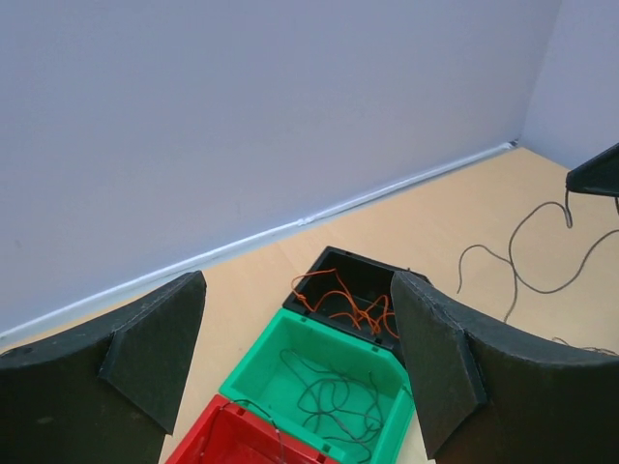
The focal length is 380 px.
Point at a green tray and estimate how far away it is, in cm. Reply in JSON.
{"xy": [306, 371], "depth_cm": 46.3}
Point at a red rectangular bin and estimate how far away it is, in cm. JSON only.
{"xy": [226, 435], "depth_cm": 38.4}
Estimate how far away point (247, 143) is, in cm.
56.6
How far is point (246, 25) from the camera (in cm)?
46.9
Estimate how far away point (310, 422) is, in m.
0.42
